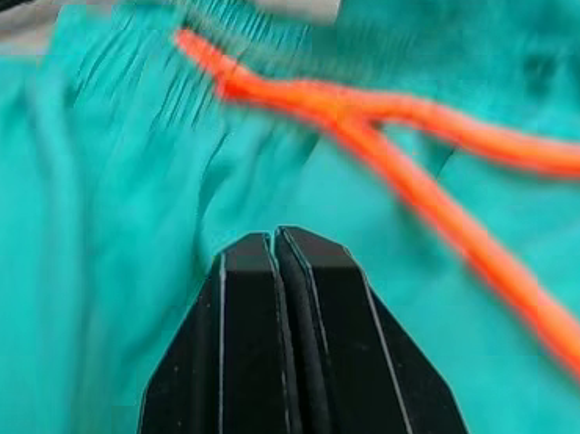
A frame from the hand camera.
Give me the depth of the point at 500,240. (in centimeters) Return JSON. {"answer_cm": 12.8}
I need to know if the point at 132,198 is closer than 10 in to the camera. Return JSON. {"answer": true}
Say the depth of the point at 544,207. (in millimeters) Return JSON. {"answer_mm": 136}
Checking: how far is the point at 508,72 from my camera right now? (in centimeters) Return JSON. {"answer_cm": 17.2}
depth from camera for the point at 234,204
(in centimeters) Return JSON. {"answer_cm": 14.0}
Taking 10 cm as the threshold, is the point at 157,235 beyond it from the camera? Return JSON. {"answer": true}
